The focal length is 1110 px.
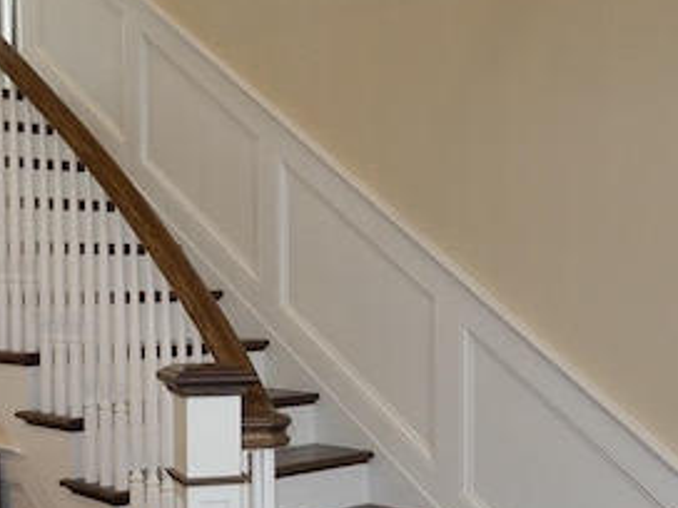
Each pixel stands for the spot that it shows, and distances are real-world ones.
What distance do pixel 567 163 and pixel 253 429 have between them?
153cm

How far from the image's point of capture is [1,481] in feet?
11.3

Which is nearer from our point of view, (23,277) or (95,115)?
(23,277)

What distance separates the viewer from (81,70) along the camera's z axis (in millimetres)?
4847

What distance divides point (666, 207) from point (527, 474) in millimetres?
866

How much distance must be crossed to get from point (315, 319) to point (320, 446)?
450mm

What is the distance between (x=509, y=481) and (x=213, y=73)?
6.37 ft

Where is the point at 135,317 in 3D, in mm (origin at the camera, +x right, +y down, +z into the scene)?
(-590, 184, 3172)

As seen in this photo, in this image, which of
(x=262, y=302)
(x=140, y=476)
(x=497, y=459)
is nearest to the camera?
(x=140, y=476)

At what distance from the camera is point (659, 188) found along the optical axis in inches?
127

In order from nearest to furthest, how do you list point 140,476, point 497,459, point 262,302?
point 140,476
point 497,459
point 262,302

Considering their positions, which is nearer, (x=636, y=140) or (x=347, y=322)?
(x=636, y=140)

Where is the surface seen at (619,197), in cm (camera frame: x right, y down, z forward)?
(78, -15, 330)

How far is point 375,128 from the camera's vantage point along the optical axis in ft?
12.7

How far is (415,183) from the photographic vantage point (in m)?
3.74

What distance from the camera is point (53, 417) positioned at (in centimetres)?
320

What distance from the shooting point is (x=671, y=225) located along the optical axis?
321 cm

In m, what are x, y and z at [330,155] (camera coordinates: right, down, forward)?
(-0.04, -0.34, 3.95)

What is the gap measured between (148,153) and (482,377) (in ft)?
5.90

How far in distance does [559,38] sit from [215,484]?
183 cm

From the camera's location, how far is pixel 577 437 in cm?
330

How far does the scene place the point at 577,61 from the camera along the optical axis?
11.1ft

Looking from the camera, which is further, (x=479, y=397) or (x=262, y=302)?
(x=262, y=302)
